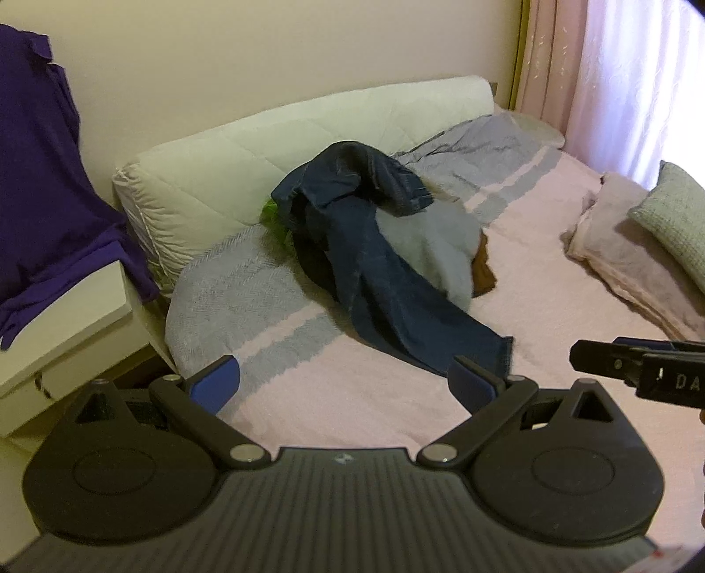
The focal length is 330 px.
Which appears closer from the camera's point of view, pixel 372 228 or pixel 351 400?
pixel 351 400

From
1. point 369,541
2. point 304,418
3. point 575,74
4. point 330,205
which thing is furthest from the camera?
point 575,74

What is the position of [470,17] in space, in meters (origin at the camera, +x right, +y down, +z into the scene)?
(0.519, -1.118, 0.963)

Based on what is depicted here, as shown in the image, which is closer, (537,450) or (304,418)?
(537,450)

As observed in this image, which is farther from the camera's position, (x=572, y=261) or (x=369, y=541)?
(x=572, y=261)

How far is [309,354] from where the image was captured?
54.5 cm

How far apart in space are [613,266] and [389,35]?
0.946 meters

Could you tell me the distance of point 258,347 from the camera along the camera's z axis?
55.1 cm

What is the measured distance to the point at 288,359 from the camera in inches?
21.15

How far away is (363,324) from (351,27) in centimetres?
83.8

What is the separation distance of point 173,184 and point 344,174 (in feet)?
1.236

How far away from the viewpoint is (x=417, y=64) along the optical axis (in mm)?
978

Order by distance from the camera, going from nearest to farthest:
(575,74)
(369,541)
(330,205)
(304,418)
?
(369,541)
(304,418)
(330,205)
(575,74)

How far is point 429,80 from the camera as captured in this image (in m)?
1.062

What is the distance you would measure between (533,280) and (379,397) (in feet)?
1.473

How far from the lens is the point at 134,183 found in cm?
58.6

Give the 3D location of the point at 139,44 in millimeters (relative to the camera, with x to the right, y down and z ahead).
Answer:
(-429, -502, 447)

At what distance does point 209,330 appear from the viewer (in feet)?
1.897

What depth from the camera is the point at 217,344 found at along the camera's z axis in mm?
556

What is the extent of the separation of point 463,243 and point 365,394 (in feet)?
1.238

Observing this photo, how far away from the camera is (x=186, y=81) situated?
0.579 m

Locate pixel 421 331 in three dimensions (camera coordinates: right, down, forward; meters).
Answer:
(0.132, 0.079, 0.560)

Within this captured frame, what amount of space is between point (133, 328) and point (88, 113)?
1.556ft
